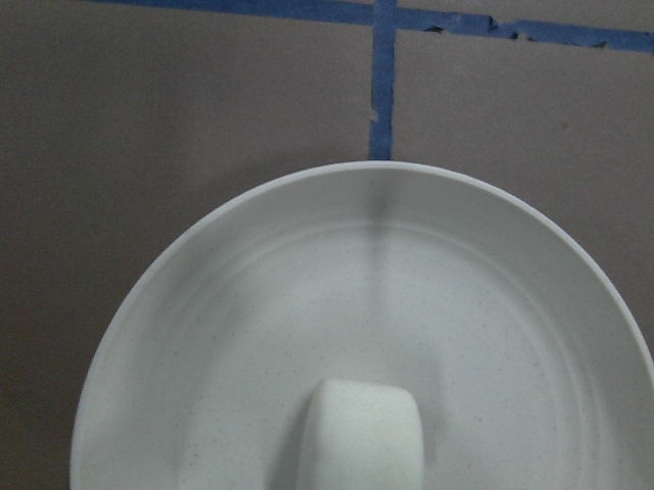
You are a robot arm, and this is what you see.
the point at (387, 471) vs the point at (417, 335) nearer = point at (387, 471)
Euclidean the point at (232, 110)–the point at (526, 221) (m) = 0.122
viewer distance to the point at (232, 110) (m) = 0.193
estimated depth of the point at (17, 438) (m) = 0.171
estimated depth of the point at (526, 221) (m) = 0.171
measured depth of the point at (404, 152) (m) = 0.197
